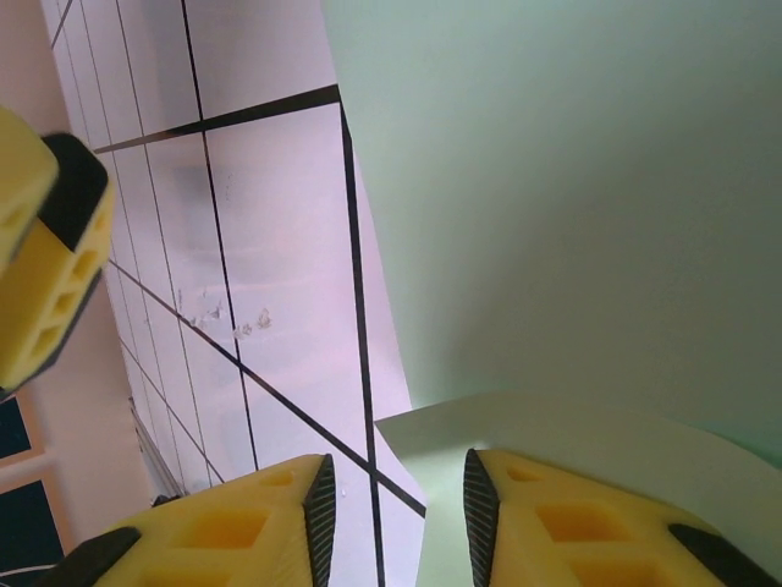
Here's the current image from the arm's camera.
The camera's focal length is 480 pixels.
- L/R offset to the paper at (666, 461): 0.037 m to the right
